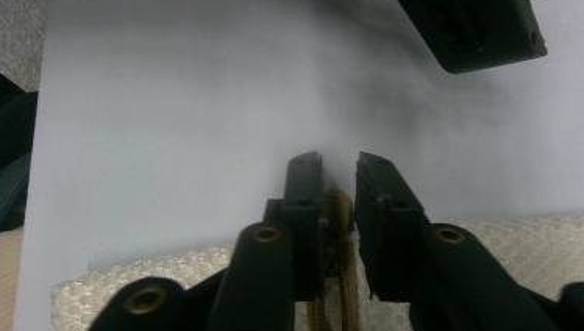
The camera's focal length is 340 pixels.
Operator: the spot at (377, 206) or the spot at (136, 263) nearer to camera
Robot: The spot at (377, 206)
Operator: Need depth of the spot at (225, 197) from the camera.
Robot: Around 0.12 metres
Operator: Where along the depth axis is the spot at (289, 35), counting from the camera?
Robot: Around 0.13 metres
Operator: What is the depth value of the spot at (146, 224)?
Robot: Around 0.12 metres
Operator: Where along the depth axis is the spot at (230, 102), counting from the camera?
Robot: Around 0.12 metres
